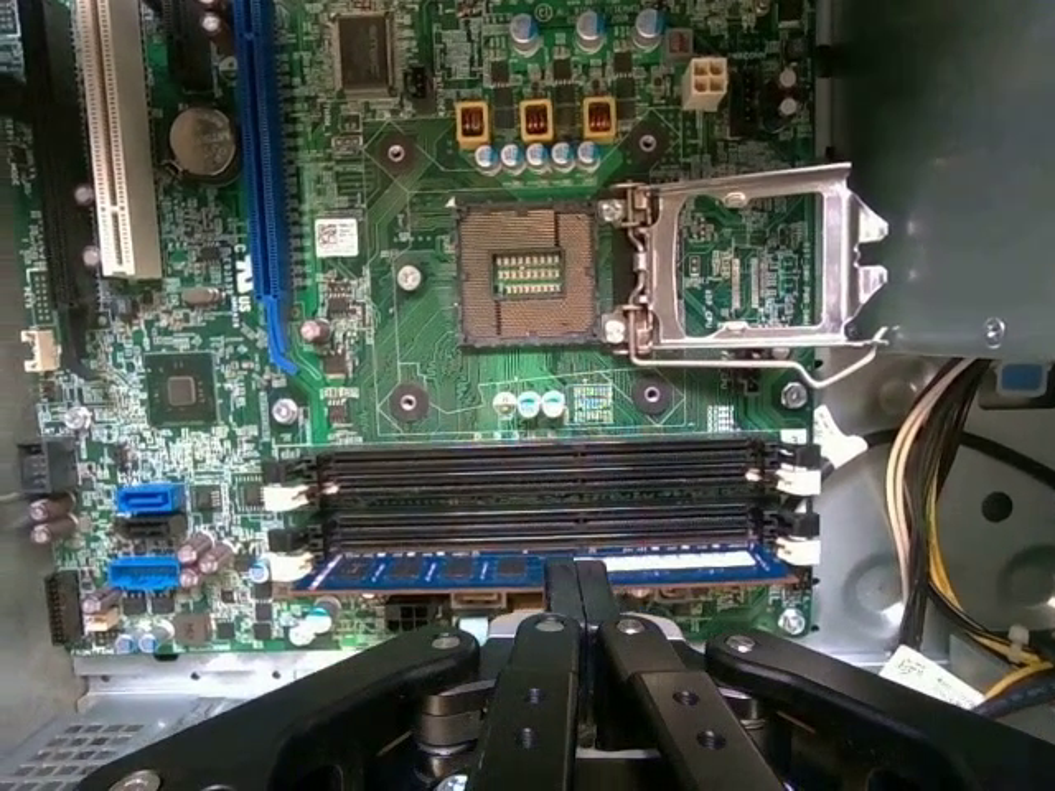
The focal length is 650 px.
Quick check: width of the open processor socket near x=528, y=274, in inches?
About 1.6in across.

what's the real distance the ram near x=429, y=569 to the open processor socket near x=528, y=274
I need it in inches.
About 3.6in.

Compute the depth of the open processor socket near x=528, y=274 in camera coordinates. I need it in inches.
7.7in or so.

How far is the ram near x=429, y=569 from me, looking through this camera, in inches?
7.4in or so.

